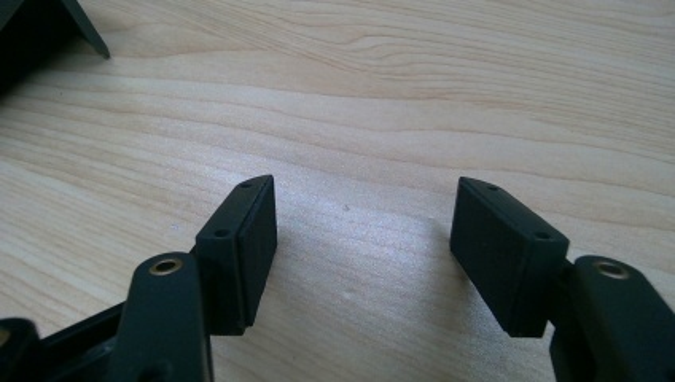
Question: Judging by depth only, is pixel (182,121) nearer to the viewer than pixel (382,306)?
Answer: No.

Question: At what distance from the camera does pixel (365,182) appear?
Answer: 0.117 m.

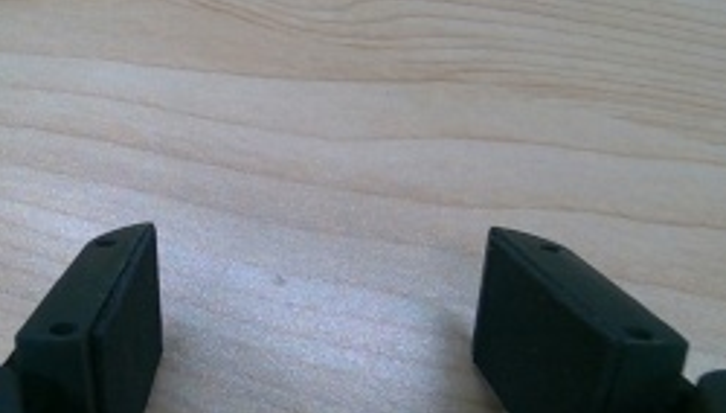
Question: Judging by depth only, is pixel (527,62) nearer to the viewer than pixel (190,237)?
Answer: No.

Question: At what distance from the camera does pixel (466,79) appear?
Answer: 0.144 m.

